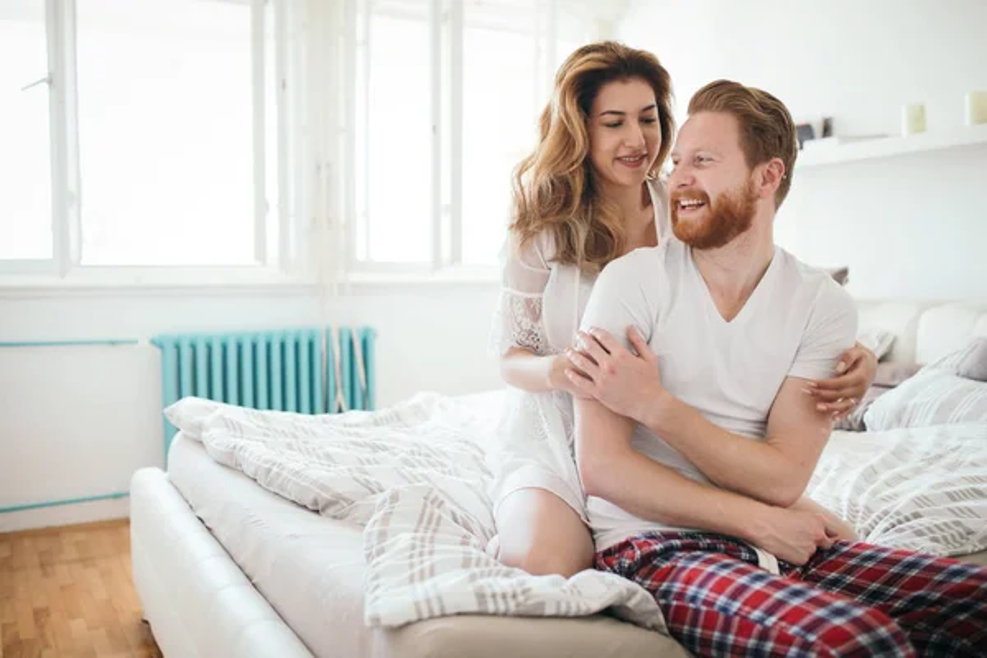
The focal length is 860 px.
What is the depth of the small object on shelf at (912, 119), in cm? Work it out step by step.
Edge pixels: (914, 103), (914, 134)
True size ≈ 11.0 cm
Size in the image = 134 - 103 = 31 px
Depth = focal length × true size / size in the image = 860 × 11.0 / 31 = 305.2 cm
